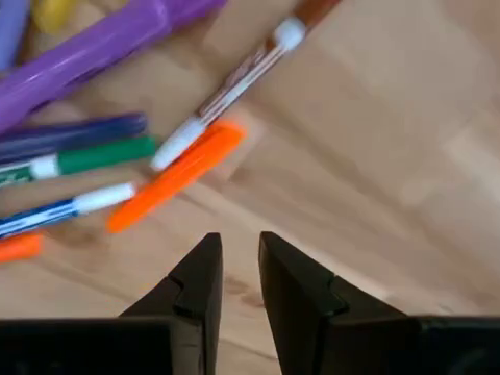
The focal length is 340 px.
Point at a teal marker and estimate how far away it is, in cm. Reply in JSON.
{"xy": [65, 163], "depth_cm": 16.2}
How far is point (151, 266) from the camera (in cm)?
20.3
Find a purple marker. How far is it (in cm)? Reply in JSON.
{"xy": [49, 77], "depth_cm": 14.0}
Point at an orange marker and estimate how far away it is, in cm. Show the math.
Location: (208, 151)
Edge pixels: (117, 232), (236, 125)
Span in the image = sqrt((236 - 117)^2 + (232 - 125)^2) = 160 px
Physical span: about 8.5 cm
Depth = focal length * physical span / span in the image = 340 * 8.5 / 160 = 18.1 cm
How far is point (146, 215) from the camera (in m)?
0.188
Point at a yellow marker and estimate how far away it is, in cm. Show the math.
Location: (51, 22)
Edge pixels: (32, 17), (68, 17)
Span in the image = 68 - 32 = 36 px
Physical span: about 1.4 cm
Depth = focal length * physical span / span in the image = 340 * 1.4 / 36 = 13.2 cm
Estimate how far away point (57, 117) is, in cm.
16.1
